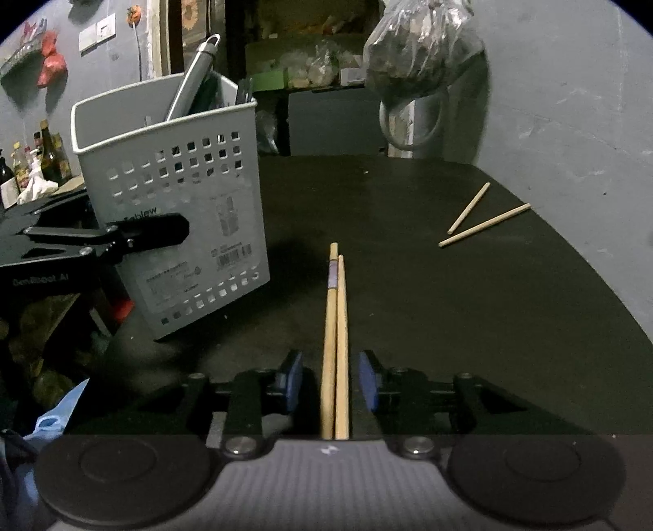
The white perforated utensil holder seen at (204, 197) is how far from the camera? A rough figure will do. about 0.17m
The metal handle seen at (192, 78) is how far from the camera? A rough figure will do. about 0.17m
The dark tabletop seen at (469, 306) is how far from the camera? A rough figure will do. about 0.22m
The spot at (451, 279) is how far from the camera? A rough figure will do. about 0.25m
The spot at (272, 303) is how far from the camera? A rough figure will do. about 0.23m
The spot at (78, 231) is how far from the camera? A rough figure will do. about 0.12m
